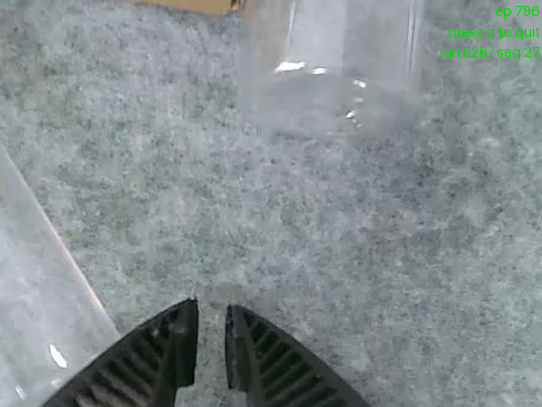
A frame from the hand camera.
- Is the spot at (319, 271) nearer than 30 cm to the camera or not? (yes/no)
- Yes
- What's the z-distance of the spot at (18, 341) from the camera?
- Depth: 12.9 cm.
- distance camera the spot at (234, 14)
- Roughly 14.6 cm from the viewpoint.
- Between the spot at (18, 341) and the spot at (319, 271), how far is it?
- They're about 7.6 cm apart.
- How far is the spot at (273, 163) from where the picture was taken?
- The spot at (273, 163) sits about 14.2 cm away.
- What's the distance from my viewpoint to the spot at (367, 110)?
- 14.7 cm from the camera.
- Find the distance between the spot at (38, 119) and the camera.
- Estimated at 13.7 cm.
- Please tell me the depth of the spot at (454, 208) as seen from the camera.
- I'd say 14.5 cm.
